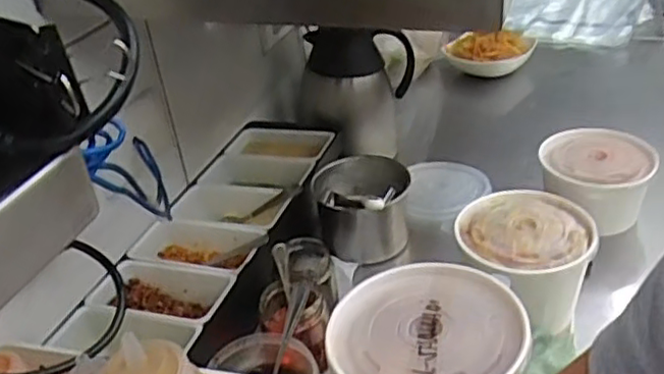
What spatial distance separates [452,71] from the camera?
1243 mm

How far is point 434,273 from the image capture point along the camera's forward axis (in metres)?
0.520

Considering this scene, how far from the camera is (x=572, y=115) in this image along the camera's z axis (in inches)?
50.25

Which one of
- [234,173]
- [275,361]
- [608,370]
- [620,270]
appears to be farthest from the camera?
[234,173]

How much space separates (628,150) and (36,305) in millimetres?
673

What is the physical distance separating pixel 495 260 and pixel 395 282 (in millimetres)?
171

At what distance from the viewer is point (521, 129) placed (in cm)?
121.4

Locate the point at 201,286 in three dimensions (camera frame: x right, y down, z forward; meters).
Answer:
(-0.136, 0.104, 0.701)

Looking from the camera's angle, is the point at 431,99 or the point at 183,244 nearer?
the point at 183,244

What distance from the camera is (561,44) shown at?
4.217ft

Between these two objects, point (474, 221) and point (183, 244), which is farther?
point (183, 244)

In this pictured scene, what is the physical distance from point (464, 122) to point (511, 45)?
0.169 meters

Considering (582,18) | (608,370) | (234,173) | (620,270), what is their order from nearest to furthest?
1. (608,370)
2. (620,270)
3. (234,173)
4. (582,18)

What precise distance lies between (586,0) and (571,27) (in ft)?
0.298

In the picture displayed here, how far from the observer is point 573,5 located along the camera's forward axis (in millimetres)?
1367

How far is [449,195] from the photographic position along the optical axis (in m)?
0.894

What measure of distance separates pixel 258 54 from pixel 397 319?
61.2 centimetres

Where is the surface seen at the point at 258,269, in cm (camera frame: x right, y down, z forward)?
(-8.0, 8.9, 72.7)

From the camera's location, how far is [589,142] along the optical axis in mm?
832

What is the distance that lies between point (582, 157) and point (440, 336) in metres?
0.452

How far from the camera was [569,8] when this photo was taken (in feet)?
4.494

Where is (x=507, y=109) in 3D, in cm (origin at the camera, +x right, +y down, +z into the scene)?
(31.5, -13.9, 119.9)

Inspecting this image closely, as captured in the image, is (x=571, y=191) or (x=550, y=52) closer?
(x=571, y=191)
